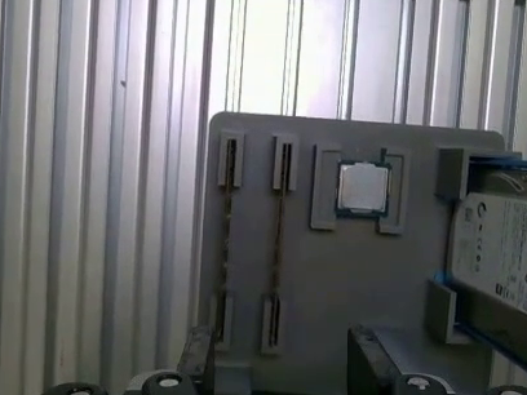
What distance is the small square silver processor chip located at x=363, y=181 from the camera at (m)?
Somewhere near 0.341 m.
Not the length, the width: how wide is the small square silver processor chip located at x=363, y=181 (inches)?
The small square silver processor chip located at x=363, y=181: about 1.3 in.
